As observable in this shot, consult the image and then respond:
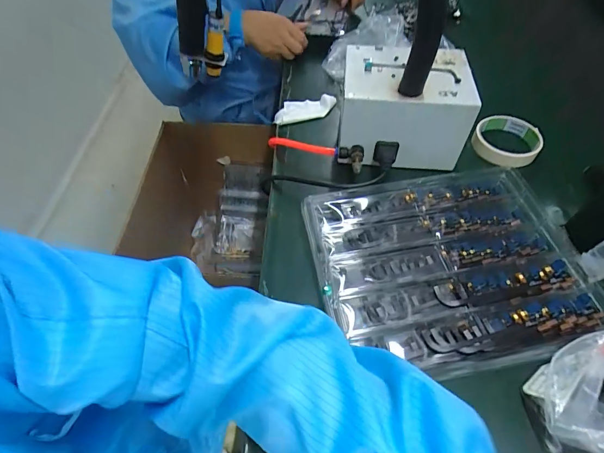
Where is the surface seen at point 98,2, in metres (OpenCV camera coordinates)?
(-0.392, -0.431, 0.692)

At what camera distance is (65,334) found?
19.0cm

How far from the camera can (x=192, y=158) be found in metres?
0.928

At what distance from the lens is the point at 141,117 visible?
2.809ft

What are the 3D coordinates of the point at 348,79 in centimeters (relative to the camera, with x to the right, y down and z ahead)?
(5.7, -17.9, 43.7)

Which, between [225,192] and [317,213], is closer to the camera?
[317,213]

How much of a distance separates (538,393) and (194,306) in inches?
11.69

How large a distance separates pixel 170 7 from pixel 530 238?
2.214 ft

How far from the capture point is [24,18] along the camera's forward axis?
0.798 meters

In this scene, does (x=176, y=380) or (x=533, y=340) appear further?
(x=533, y=340)

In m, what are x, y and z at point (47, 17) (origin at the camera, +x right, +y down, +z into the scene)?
(-0.555, -0.455, 0.782)

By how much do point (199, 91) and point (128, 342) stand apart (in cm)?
71.5

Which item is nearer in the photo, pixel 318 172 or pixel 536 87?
pixel 318 172

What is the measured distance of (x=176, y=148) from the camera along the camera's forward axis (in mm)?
910

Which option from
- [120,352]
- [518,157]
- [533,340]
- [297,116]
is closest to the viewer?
[120,352]

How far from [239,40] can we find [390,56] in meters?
0.298

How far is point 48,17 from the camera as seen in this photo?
78.1 cm

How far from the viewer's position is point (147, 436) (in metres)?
0.312

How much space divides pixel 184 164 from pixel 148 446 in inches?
30.20

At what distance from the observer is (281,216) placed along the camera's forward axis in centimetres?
45.5

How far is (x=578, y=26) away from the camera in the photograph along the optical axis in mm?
728

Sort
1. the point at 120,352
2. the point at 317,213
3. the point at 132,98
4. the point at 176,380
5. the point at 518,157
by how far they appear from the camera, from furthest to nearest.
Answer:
the point at 132,98, the point at 518,157, the point at 317,213, the point at 176,380, the point at 120,352

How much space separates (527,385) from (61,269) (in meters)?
0.374
